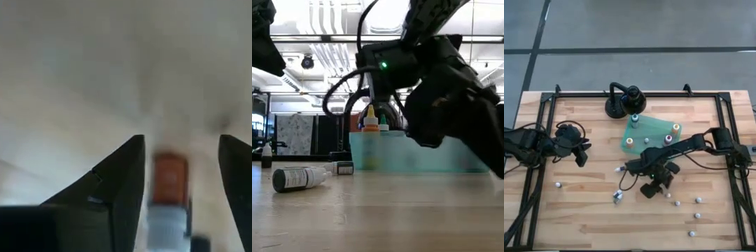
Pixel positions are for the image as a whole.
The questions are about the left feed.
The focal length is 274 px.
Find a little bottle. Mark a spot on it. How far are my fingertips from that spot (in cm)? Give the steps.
Where the fingertips would meet: at (188, 150), depth ~ 10.9 cm
Little bottle: at (169, 193), depth ~ 11.6 cm
Forward = object depth - fingertip depth = 11.6 - 10.9 = 0.7 cm
Right of the fingertips ~ -0.7 cm
Down from the fingertips ~ 1.9 cm
Distance = sqrt(forward**2 + right**2 + down**2) = sqrt(0.7**2 + (-0.7)**2 + 1.9**2) = 2.1 cm
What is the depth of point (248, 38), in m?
0.07
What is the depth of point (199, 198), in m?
0.17
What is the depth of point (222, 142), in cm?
11.0
